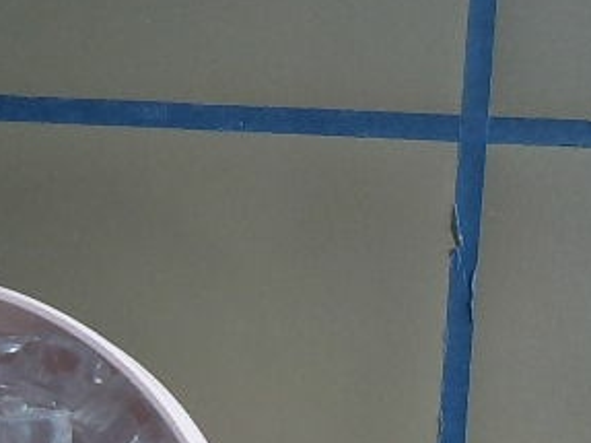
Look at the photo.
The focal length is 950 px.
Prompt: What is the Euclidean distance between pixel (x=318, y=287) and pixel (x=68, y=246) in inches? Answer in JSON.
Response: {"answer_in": 3.9}

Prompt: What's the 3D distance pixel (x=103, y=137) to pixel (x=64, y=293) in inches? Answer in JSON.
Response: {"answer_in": 2.4}

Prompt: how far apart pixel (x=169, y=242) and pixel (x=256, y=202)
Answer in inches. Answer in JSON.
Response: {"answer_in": 1.4}

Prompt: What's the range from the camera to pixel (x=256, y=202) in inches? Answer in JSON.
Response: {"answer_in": 14.4}

